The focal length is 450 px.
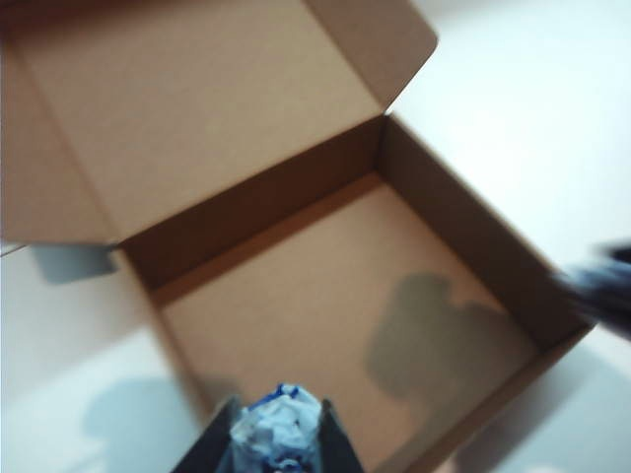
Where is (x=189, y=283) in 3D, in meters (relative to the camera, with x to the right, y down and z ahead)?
(-0.092, 0.031, 0.306)

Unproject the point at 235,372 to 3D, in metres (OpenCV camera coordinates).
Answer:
(-0.055, 0.084, 0.279)

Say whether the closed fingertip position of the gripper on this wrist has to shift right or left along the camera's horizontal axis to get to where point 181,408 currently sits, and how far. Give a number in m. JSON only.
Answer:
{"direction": "left", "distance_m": 0.075}

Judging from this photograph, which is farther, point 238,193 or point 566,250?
point 566,250

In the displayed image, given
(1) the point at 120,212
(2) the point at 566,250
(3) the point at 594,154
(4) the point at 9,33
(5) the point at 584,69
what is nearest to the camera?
(1) the point at 120,212

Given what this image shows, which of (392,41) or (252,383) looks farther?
(392,41)

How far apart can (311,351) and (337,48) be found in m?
0.216

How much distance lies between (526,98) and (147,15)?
32.9 centimetres

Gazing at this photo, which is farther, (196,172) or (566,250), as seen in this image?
(566,250)

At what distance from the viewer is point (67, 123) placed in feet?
0.889

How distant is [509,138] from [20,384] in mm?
405

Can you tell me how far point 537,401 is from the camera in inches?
11.17

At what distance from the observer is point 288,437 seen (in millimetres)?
92

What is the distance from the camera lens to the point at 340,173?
341mm

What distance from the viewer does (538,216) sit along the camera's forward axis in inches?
13.95

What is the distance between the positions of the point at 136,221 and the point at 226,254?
2.94 inches

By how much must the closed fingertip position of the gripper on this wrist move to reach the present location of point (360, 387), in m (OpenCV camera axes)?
(0.032, 0.056, 0.184)

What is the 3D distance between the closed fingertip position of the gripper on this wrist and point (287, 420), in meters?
0.002

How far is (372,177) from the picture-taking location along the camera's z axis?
36.2 cm

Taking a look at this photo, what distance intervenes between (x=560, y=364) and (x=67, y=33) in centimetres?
38.7

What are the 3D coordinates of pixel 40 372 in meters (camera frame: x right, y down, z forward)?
(-0.172, 0.082, 0.273)

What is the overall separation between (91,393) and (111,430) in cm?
2.6

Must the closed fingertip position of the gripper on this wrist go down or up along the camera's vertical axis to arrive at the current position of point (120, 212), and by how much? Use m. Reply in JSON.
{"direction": "up", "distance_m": 0.053}

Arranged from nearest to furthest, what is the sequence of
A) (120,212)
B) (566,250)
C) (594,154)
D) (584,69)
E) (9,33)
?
(120,212), (9,33), (566,250), (594,154), (584,69)

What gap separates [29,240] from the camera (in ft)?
0.711

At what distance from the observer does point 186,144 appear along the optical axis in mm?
281

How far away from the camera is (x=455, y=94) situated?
1.362 ft
